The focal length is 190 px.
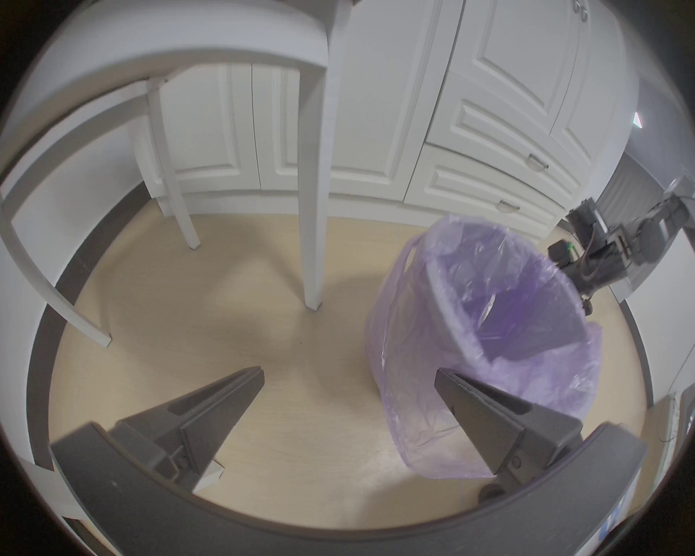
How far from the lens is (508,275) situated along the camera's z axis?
0.652 feet

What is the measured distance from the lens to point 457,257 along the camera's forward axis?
0.198m

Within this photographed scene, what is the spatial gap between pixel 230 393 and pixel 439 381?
0.101 m

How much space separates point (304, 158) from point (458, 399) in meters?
0.202

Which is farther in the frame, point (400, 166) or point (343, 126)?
point (400, 166)

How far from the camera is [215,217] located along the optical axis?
0.496 meters

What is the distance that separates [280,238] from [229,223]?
0.598ft

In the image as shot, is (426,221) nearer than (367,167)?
No

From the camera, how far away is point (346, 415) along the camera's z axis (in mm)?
249

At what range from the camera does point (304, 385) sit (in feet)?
0.883

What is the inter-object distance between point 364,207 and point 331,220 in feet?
0.342

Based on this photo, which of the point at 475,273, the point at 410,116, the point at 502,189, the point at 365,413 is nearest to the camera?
the point at 475,273

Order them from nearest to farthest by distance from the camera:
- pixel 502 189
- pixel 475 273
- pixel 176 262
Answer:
pixel 475 273 < pixel 176 262 < pixel 502 189

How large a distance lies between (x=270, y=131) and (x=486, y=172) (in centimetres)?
58.9

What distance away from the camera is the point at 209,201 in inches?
18.26

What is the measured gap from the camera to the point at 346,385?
279mm

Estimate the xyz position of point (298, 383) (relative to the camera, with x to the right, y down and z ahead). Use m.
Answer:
(-0.076, 0.167, 0.270)

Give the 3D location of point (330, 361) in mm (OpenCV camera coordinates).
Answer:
(-27, 140, 300)

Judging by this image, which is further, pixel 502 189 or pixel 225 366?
pixel 502 189

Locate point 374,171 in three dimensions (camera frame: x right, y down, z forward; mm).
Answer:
(70, -276, 442)

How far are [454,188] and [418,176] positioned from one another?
0.124m

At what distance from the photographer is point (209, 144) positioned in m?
0.333

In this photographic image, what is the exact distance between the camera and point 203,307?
32.0 cm
